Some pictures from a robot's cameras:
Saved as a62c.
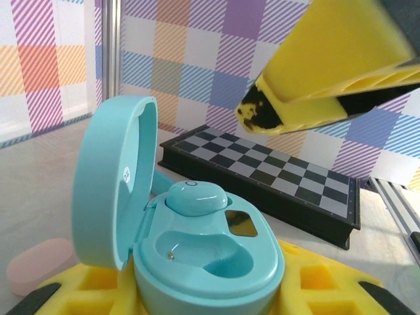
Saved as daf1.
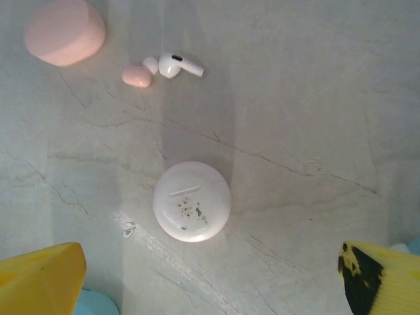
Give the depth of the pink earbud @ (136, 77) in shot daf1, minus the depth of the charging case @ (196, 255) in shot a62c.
11.3 cm
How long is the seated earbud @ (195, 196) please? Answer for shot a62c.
2.0 cm
